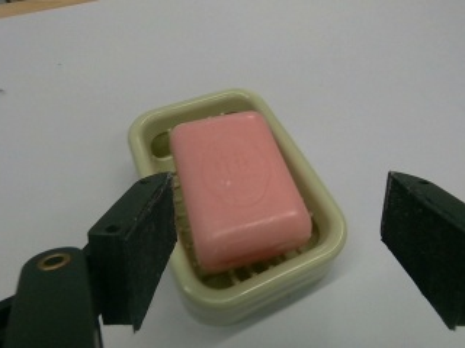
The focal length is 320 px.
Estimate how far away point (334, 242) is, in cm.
14.9
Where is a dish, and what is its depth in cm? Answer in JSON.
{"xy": [330, 224], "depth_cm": 15.4}
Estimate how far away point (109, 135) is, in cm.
21.6
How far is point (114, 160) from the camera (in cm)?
20.5
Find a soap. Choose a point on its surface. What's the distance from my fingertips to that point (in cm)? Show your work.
Where the fingertips would meet: pixel (272, 195), depth ≈ 11.4 cm
Soap: pixel (240, 186), depth ≈ 14.7 cm
Ahead = object depth − fingertip depth = 14.7 − 11.4 = 3.3 cm
Right of the fingertips ≈ -1.2 cm
Down from the fingertips ≈ -0.2 cm
Total distance = √(ahead² + right² + down²) = √(3.3² + (-1.2)² + (-0.2)²) = 3.5 cm
